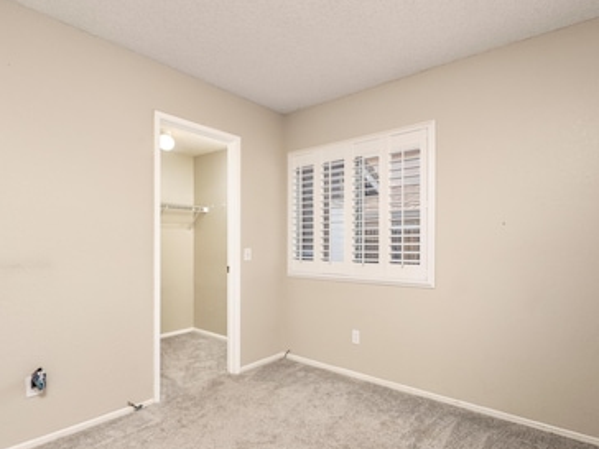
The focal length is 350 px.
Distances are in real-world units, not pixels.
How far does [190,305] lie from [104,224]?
2.85 meters

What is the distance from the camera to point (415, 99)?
288 cm

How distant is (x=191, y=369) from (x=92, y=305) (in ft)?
4.46

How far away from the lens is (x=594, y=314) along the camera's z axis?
1.84 meters

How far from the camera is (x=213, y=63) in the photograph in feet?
9.98

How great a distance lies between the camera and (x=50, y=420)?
2506 mm

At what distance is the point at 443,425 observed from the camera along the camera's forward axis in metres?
2.23

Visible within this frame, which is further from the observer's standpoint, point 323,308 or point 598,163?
point 323,308

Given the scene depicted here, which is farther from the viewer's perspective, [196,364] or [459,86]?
[196,364]

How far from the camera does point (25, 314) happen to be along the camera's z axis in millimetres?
2477

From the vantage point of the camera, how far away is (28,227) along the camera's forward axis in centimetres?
252

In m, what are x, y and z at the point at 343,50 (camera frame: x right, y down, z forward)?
(0.37, -1.27, 2.67)

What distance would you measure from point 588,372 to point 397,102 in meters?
2.47

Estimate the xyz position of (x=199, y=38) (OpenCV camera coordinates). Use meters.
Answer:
(-0.62, -1.27, 2.71)

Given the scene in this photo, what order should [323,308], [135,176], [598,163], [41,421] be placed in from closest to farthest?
[598,163] → [41,421] → [135,176] → [323,308]

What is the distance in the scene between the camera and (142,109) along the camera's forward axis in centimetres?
301

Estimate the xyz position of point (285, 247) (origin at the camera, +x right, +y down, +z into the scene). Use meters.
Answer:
(-0.08, 0.28, 3.97)

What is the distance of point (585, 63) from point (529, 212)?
3.23 feet

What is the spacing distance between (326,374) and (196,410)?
117cm

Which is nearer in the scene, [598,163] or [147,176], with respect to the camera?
[598,163]

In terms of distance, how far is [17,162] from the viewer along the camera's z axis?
251cm

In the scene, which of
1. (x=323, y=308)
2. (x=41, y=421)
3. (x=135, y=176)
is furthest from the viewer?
(x=323, y=308)

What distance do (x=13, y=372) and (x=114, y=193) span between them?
4.12ft
